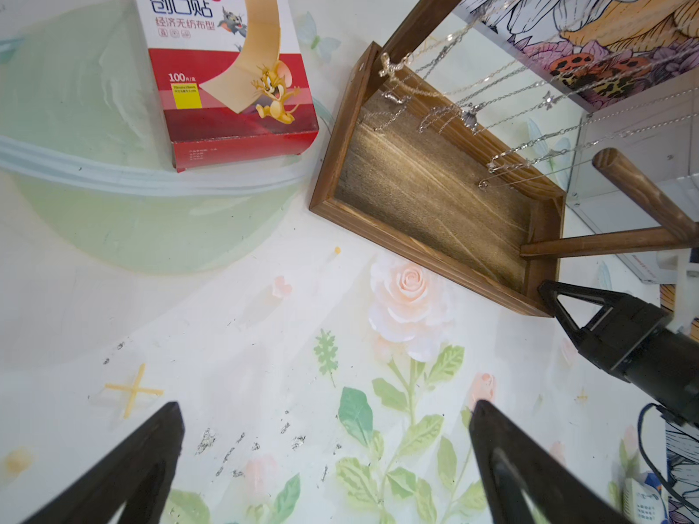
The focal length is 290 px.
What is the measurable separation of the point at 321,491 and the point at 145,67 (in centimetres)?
33.9

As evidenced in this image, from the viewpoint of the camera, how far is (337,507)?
25.2cm

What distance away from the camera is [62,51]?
0.181 m

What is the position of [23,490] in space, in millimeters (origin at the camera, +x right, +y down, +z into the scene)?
(-189, 124, 162)

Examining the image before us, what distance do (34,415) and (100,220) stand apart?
11.6 cm

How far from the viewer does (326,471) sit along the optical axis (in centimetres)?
24.9

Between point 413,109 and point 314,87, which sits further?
point 413,109

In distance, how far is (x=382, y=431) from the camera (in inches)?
10.94

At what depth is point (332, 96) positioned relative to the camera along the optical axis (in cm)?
27.9

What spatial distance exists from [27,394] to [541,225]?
50.7 cm

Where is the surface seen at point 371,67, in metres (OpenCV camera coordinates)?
(0.019, -0.157, 0.251)

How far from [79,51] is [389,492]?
409mm

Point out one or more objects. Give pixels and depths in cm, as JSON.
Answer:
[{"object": "red-and-white cardboard plaster box", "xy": [233, 91], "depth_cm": 19.0}]

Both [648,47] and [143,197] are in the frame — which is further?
[648,47]

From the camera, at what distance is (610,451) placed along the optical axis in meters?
0.455

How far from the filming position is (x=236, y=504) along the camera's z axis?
0.215m

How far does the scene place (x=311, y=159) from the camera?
0.863 ft

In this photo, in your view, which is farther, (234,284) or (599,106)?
(599,106)
